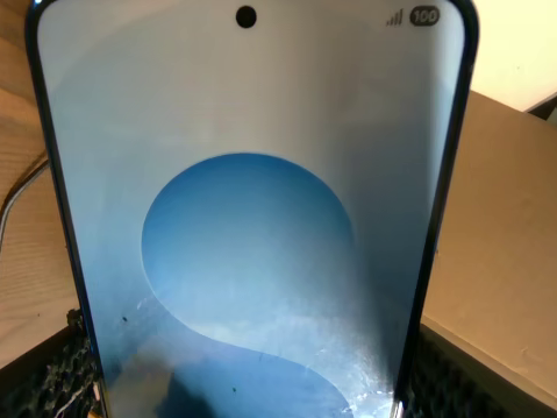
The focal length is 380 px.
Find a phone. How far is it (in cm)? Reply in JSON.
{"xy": [252, 118], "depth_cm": 6.6}
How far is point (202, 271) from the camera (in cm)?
7.9
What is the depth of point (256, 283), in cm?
7.9
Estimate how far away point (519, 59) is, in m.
0.530
